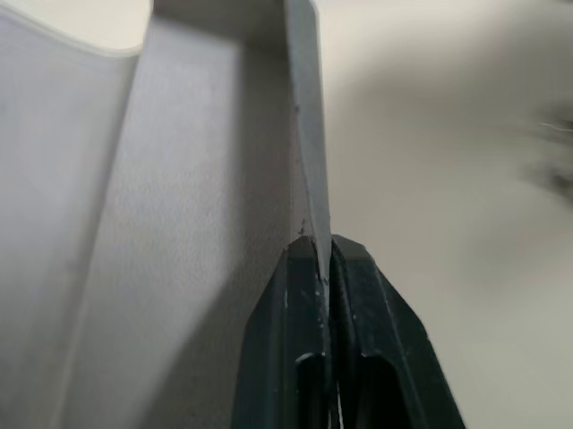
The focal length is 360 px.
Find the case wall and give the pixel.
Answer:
[304,135]

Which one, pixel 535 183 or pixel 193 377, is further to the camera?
pixel 535 183

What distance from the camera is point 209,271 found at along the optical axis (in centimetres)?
9.9

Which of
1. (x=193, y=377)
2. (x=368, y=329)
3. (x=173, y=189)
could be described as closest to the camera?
(x=368, y=329)

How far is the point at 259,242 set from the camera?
10.5 cm

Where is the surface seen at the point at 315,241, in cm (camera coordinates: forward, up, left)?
(8.2, -0.6, -0.7)

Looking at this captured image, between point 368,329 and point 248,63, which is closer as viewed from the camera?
point 368,329

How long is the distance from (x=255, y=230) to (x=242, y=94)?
60 millimetres

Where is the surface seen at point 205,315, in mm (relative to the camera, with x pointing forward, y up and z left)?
(92, -26, 21)

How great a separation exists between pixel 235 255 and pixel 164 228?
0.92 inches

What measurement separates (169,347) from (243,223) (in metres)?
0.040

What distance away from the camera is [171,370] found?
84mm

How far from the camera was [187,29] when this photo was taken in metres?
0.147

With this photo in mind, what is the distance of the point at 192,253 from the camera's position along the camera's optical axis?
0.102 meters

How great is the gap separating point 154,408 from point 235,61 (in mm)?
124

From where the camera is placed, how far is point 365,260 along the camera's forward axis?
0.242ft

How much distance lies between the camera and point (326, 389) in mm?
61

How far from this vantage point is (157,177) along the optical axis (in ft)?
0.376
